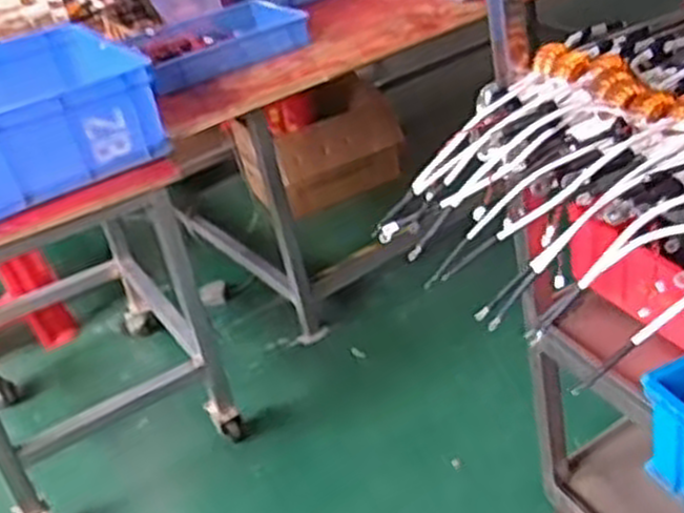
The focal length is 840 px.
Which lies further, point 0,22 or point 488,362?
point 0,22

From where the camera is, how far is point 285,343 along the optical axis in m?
2.370

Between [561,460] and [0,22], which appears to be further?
[0,22]

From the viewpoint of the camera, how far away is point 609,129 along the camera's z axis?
91.6 centimetres

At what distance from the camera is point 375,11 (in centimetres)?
230.8

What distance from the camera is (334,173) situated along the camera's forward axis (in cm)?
266.7

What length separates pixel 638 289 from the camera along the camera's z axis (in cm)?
123.9

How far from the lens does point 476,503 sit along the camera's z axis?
172.6 cm

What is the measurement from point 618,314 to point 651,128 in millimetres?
493

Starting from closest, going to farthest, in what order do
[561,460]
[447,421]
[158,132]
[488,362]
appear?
[561,460] < [158,132] < [447,421] < [488,362]

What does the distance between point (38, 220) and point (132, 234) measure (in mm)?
618

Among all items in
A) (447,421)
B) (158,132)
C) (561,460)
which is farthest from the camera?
(447,421)

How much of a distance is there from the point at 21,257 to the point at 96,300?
0.705 feet

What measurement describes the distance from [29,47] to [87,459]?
0.909m

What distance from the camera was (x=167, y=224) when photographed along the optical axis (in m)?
1.789

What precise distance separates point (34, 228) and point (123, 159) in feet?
0.637

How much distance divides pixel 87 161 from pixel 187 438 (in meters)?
0.768

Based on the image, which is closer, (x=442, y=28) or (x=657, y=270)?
(x=657, y=270)

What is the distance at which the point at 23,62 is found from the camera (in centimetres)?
195.3

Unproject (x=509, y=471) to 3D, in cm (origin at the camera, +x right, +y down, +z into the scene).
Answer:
(35.6, 45.5, 178.6)

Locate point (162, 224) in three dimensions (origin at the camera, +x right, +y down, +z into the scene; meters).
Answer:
(-0.342, -0.068, 1.799)

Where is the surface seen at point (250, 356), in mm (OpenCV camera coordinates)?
(-223, 260, 2358)

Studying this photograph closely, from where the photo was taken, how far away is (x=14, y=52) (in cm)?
197.2
